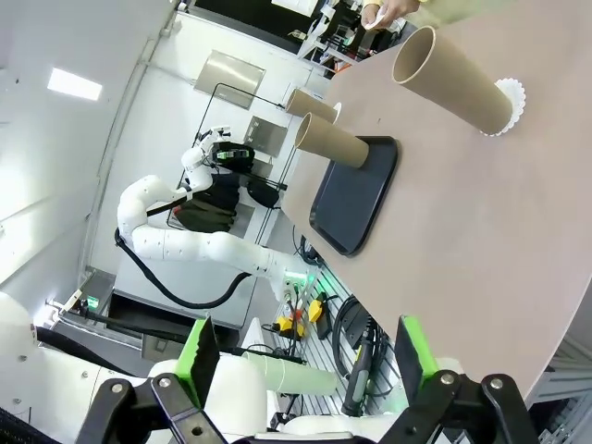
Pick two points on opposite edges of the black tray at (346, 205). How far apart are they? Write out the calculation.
True size ≈ 26.8 cm
Edge pixels: (330, 243), (375, 136)
Size in the image = √((375 − 330)² + (243 − 136)²) = 116 px
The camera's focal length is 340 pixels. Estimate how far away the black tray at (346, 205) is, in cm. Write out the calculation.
Depth = focal length × true size / size in the image = 340 × 26.8 / 116 = 78.6 cm
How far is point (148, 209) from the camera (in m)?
1.223
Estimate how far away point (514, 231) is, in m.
0.332
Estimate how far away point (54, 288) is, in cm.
328.9
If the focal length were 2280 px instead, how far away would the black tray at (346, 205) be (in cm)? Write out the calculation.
Depth = focal length × true size / size in the image = 2280 × 26.8 / 116 = 526.8 cm
